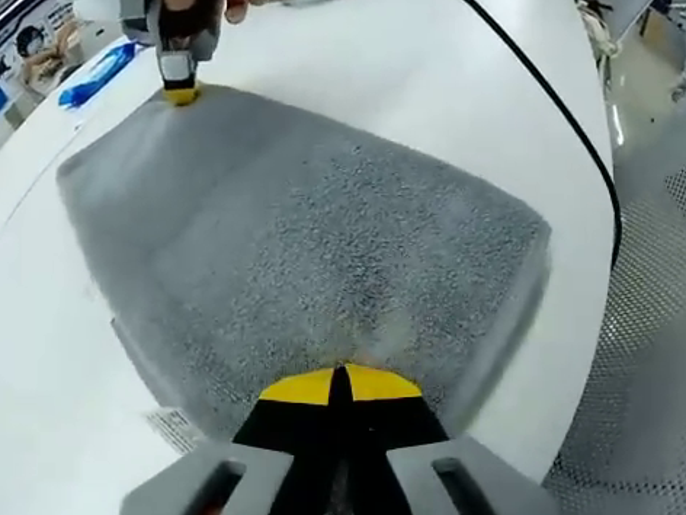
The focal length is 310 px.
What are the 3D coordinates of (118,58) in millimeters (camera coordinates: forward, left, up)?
(369, 430, 354)

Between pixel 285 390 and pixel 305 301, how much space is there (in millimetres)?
46

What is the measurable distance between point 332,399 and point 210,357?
0.061 metres

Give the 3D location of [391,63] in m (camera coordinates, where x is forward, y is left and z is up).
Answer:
(0.243, -0.045, 0.179)

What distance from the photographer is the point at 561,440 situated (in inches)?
3.87

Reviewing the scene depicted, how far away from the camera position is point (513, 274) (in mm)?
119

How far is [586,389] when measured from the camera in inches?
4.21

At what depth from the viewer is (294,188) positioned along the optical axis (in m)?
0.160

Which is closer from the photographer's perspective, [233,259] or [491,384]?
[491,384]

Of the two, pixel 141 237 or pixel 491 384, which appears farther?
pixel 141 237

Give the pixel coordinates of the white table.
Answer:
(480, 63)

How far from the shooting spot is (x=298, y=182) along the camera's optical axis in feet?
0.531

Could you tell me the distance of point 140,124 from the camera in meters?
0.219

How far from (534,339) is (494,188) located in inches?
3.07

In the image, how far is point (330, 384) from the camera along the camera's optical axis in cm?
9.3

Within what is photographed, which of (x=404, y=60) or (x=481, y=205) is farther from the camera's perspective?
(x=404, y=60)

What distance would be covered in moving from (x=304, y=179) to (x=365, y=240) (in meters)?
0.052

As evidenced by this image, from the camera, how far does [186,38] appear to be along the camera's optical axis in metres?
0.148
